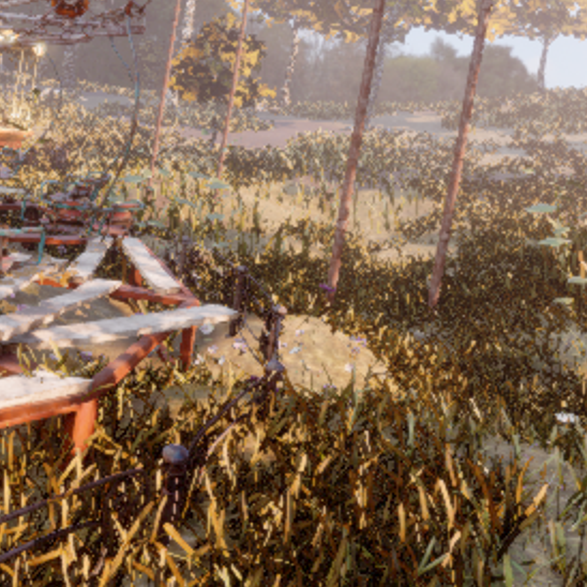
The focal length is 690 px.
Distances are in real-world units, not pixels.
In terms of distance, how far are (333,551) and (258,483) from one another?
101cm

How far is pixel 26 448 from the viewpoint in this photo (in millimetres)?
4475

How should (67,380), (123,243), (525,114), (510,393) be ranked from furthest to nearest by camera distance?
(525,114) > (123,243) > (510,393) > (67,380)

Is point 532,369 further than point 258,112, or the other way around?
point 258,112

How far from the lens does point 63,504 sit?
4.01 m

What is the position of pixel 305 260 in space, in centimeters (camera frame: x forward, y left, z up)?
(1613, -20, 87)

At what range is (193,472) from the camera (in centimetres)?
472

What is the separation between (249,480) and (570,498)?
6.87 ft

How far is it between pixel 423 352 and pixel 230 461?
20.0ft

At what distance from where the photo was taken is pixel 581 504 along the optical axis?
4.95 m

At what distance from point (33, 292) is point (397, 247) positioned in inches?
480

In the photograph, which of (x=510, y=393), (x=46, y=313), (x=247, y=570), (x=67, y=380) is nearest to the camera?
(x=247, y=570)

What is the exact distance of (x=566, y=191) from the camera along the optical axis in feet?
88.4

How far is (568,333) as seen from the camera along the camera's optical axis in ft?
34.9

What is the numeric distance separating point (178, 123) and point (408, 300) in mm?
40285

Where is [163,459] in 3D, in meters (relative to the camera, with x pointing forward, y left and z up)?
(4.68, 0.87, -1.04)

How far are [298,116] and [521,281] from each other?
2040 inches

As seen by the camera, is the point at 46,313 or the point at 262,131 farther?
the point at 262,131

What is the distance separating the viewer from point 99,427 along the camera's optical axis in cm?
510

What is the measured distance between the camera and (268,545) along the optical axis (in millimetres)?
4295

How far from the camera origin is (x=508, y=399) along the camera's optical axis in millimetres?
9729

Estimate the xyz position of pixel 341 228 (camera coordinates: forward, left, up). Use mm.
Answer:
(11304, -730, 1125)
